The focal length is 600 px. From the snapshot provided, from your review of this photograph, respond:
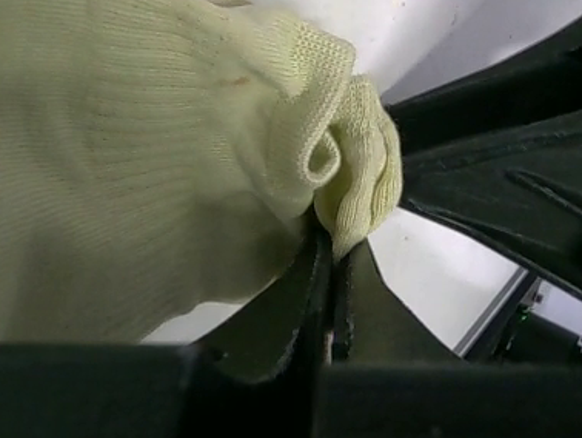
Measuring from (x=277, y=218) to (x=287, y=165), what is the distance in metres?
0.018

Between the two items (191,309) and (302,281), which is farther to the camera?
(191,309)

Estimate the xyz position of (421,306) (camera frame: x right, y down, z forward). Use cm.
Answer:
(7.0, 4.7, 32.2)

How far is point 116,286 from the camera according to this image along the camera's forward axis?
0.129m

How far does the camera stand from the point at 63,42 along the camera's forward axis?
3.80 inches

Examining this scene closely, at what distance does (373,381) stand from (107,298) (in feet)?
0.343

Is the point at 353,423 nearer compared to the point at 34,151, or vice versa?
the point at 353,423

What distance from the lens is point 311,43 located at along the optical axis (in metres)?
0.117

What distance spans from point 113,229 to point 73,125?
0.079ft

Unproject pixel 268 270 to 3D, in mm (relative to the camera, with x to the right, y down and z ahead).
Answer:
(-5, 12, 147)

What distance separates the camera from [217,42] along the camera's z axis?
0.114m

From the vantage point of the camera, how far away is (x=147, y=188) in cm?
12.4

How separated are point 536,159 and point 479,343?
1.136 ft

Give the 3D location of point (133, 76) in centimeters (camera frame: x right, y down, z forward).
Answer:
(-2.8, -2.5, 10.9)

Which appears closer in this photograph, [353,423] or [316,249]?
[353,423]

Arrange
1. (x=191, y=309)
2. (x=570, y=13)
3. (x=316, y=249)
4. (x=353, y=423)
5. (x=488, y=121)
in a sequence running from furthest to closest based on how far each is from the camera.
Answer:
(x=570, y=13) → (x=488, y=121) → (x=191, y=309) → (x=316, y=249) → (x=353, y=423)

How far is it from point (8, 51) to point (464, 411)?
0.280ft

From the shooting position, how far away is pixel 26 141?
0.333 feet

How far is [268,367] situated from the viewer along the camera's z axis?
0.232ft

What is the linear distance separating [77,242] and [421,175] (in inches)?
3.52

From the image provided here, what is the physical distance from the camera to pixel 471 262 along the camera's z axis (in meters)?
0.376

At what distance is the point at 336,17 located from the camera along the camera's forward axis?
0.153m

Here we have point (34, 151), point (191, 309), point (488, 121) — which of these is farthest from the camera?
point (488, 121)
